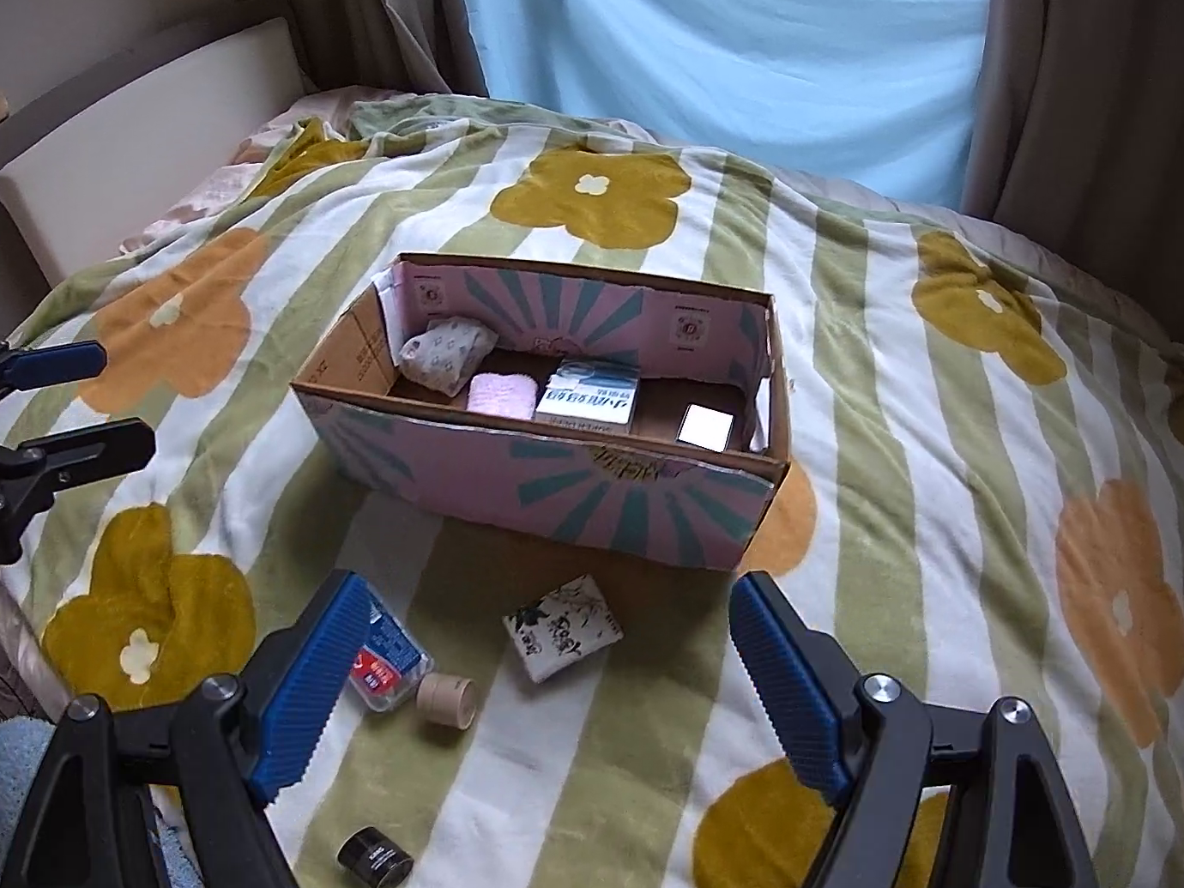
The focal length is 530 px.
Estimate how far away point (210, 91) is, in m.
0.652
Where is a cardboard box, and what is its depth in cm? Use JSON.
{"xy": [652, 495], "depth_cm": 29.2}
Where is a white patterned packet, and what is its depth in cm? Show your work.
Pixel: (570, 623)
Opposite edges: (517, 651), (607, 604)
Apparent span = sqrt((607 - 517)^2 + (651 - 604)^2) = 102 px
Real span: about 6.2 cm
Distance from the camera = focal length * real span / apparent span = 530 * 6.2 / 102 = 32.2 cm
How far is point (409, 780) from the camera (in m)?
0.270
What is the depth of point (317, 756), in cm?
27.3
